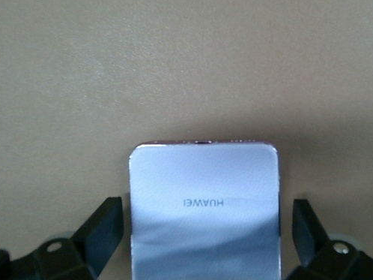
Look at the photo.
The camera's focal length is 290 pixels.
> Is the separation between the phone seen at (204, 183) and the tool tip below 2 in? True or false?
true
